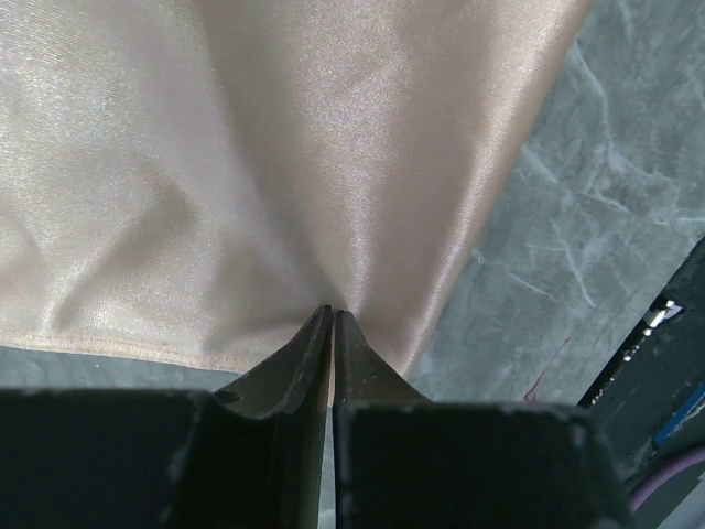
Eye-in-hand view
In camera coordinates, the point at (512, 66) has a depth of 12.3 centimetres.
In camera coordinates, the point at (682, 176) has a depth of 16.1 centimetres.
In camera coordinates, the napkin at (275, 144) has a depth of 12.2 centimetres.
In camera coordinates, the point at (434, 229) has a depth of 14.5 centimetres.
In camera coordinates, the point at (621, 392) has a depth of 21.5 centimetres.
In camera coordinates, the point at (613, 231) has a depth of 16.7 centimetres.
